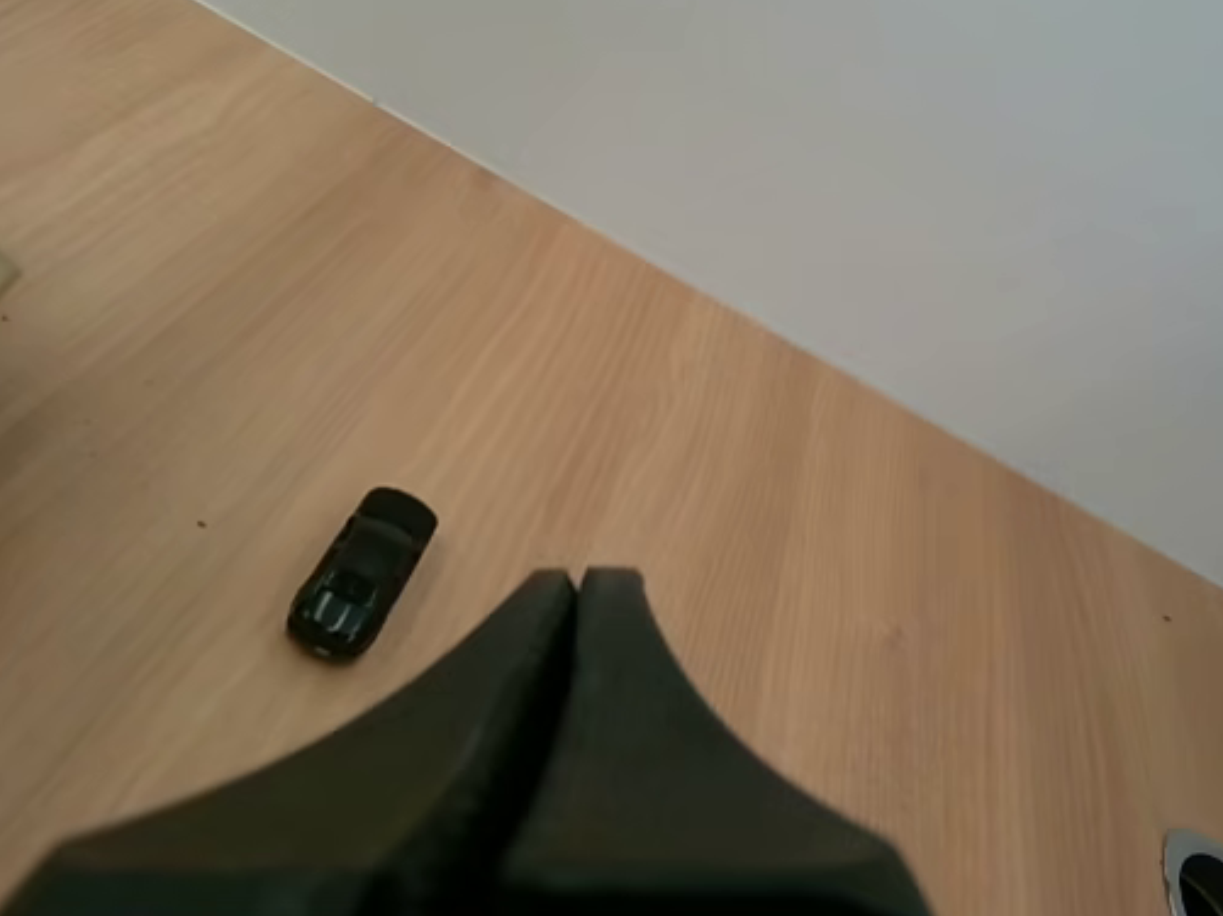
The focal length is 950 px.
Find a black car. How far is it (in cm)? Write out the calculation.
Location: (347, 598)
Edge pixels: (326, 553), (398, 594)
Apparent span = sqrt((398 - 326)**2 + (594 - 553)**2) = 83 px
Real span ~ 2.7 cm
Distance = focal length * real span / apparent span = 950 * 2.7 / 83 = 30.9 cm
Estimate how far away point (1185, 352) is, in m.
0.49
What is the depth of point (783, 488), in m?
0.45
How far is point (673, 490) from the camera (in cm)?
41.8
